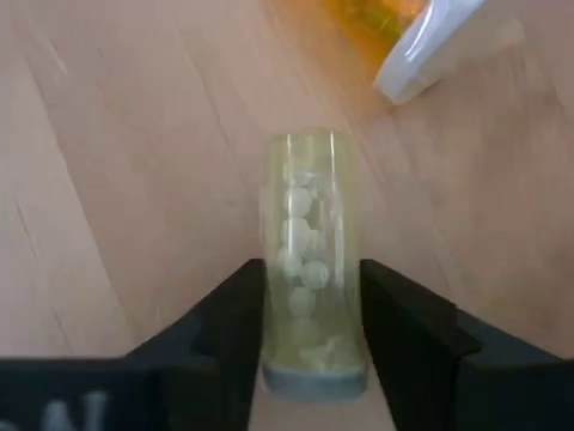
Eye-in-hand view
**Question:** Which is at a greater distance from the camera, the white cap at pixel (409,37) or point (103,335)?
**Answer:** point (103,335)

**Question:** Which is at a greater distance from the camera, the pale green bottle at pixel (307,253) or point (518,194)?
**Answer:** point (518,194)

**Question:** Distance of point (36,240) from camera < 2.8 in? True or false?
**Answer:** false

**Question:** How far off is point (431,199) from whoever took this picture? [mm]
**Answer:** 116 mm

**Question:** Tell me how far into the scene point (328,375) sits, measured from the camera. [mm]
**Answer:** 91 mm

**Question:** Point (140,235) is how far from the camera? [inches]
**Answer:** 4.5 in

